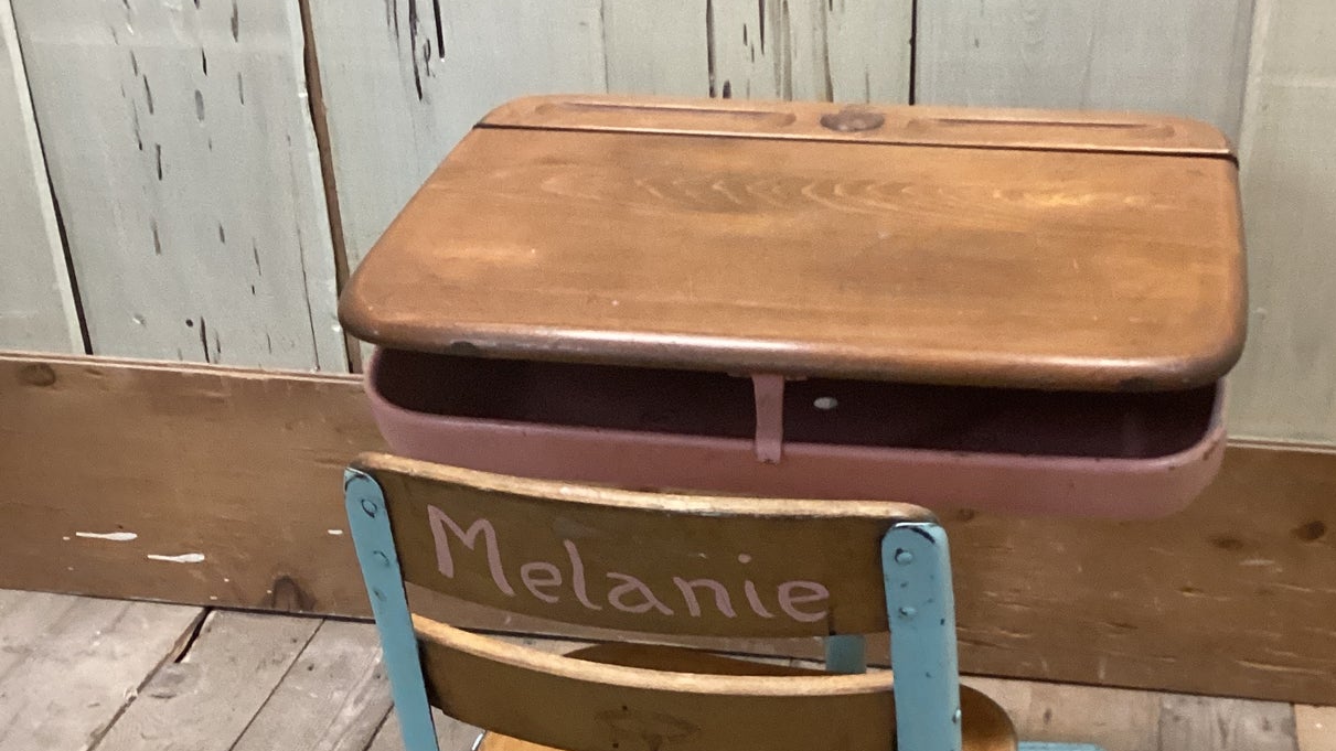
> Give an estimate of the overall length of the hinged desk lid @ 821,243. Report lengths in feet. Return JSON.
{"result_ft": 1.9}
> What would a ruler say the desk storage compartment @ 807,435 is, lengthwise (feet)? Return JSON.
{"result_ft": 1.9}
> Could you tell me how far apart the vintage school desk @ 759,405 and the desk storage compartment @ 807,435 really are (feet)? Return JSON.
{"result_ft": 0.6}
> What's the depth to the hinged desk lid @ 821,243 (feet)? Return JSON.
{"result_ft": 5.5}
